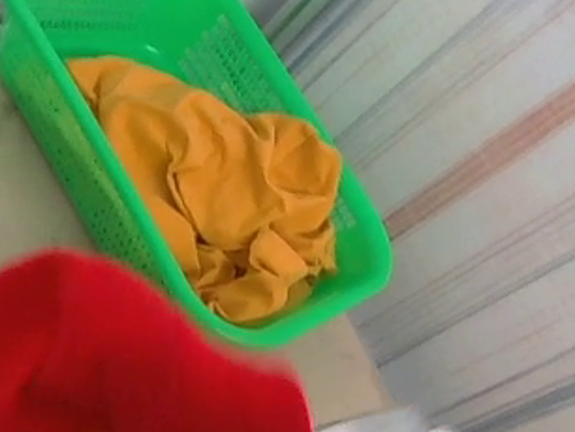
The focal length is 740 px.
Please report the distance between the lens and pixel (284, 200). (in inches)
Its depth is about 24.5 in.
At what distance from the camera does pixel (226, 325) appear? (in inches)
It's 19.3 in away.
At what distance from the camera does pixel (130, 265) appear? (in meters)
Approximately 0.539 m.
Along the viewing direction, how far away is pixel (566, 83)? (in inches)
Close to 26.4 in.
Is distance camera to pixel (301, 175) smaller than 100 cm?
Yes
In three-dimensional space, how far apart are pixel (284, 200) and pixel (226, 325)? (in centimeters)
roughly 16.4 cm
